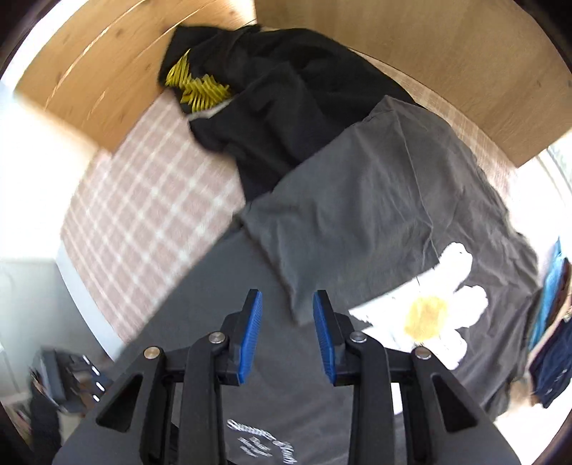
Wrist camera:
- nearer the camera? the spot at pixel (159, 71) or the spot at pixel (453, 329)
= spot at pixel (453, 329)
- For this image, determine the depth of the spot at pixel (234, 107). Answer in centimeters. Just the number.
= 22.5
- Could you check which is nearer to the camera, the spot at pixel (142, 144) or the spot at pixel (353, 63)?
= spot at pixel (353, 63)
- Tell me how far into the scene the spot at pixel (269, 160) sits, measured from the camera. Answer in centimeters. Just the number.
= 21.7
